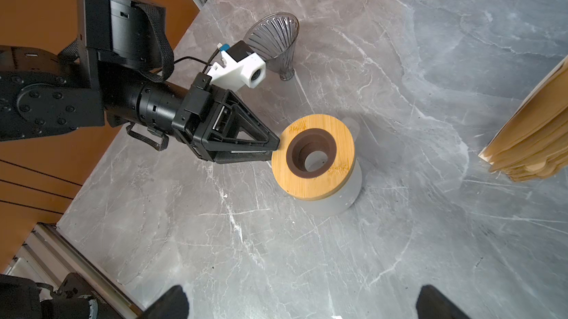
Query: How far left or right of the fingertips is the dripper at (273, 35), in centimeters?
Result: left 5.3 cm
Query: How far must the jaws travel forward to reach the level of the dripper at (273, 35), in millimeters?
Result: about 430 mm
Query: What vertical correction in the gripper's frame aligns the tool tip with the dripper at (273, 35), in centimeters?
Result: up 9.5 cm
